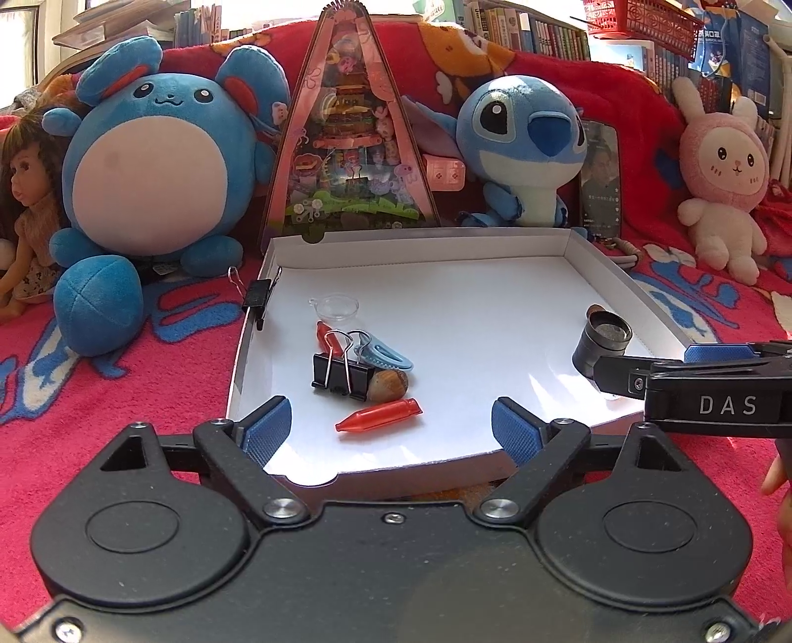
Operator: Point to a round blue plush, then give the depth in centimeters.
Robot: [148, 167], 23.3 cm
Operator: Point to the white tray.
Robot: [445, 276]
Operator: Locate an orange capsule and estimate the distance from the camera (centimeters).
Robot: [378, 414], 18.3 cm
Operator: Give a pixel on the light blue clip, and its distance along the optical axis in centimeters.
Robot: [381, 351], 22.2 cm
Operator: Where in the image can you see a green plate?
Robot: I can't tell, because I don't see any green plate.
